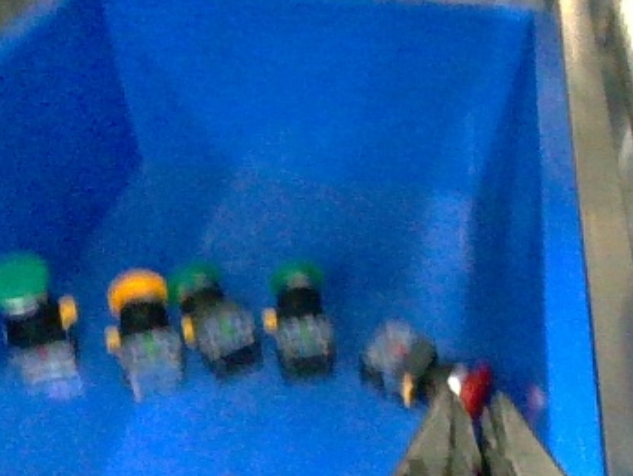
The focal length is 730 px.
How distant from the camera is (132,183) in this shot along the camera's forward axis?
64.2 cm

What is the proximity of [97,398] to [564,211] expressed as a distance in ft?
0.964

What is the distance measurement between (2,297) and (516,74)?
1.280ft

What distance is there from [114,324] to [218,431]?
11.4cm

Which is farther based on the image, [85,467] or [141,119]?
[141,119]

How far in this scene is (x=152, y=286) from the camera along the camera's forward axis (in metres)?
0.488

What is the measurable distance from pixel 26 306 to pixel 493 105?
37.2 cm

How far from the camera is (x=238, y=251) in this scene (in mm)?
569

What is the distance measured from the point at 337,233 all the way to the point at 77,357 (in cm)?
21.4

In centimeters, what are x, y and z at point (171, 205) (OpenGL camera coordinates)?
(-11.7, 2.6, -61.7)

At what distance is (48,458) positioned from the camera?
0.422 m

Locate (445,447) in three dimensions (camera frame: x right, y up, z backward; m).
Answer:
(0.014, -0.023, -0.080)

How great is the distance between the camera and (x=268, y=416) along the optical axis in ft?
1.438

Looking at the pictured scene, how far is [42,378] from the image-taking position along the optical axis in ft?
1.523

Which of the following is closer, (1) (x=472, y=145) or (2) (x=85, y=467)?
(2) (x=85, y=467)

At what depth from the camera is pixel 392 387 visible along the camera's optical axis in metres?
0.438

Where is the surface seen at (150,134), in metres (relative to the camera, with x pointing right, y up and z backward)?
(-0.140, 0.088, -0.650)

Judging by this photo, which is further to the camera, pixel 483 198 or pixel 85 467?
pixel 483 198

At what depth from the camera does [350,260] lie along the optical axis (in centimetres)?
55.8

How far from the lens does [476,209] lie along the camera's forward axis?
59.3 centimetres

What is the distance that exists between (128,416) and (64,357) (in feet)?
0.191
